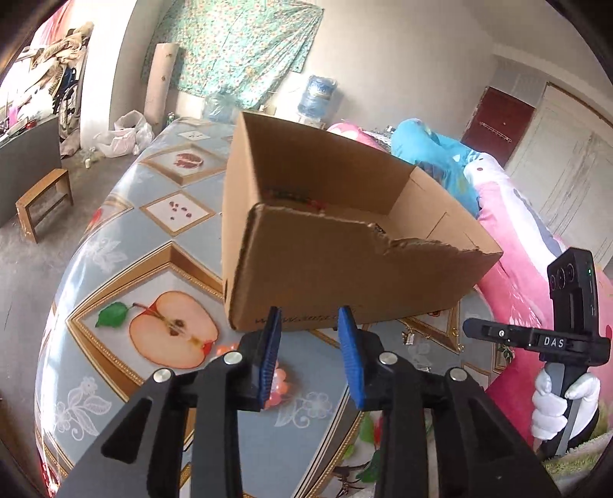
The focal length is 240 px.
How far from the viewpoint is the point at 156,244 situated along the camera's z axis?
190 millimetres

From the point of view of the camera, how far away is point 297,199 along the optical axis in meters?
0.334

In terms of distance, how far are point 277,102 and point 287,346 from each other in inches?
84.09

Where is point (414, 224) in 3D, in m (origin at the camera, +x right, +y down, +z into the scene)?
(0.177, -0.056, 0.356)

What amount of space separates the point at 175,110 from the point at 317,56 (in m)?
1.301

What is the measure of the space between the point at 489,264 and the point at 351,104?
222.9cm

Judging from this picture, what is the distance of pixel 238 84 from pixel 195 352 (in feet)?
6.867

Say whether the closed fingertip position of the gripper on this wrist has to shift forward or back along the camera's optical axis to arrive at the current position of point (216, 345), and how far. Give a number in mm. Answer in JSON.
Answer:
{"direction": "forward", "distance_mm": 22}

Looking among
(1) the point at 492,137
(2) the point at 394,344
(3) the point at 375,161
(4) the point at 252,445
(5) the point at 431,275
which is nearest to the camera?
(4) the point at 252,445

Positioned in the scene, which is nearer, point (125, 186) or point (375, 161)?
point (125, 186)

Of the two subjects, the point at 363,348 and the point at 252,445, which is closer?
the point at 363,348

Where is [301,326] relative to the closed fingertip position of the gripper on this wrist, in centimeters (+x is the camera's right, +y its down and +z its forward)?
(-0.4, 1.9, 4.9)

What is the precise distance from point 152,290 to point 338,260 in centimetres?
14.6

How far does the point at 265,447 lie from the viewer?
0.367 ft

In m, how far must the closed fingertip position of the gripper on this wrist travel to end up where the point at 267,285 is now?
0.029

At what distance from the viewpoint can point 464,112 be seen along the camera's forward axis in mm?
2038

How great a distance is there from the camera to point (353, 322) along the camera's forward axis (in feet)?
0.336

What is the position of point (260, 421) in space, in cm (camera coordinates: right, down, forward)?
(-3.0, 10.6, 12.4)

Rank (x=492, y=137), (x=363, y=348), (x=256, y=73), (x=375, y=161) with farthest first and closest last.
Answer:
(x=492, y=137) → (x=256, y=73) → (x=375, y=161) → (x=363, y=348)

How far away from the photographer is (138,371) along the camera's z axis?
112 mm

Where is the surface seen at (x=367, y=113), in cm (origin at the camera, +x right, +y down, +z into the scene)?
(59.5, -141.8, 194.8)

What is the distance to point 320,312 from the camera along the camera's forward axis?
0.170 meters

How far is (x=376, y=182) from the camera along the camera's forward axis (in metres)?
0.363

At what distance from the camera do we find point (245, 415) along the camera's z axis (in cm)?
12.4

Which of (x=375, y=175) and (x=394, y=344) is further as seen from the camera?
(x=375, y=175)

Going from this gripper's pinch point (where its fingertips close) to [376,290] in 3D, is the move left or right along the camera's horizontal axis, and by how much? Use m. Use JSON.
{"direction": "right", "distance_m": 0.051}

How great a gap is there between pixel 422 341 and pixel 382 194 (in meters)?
0.255
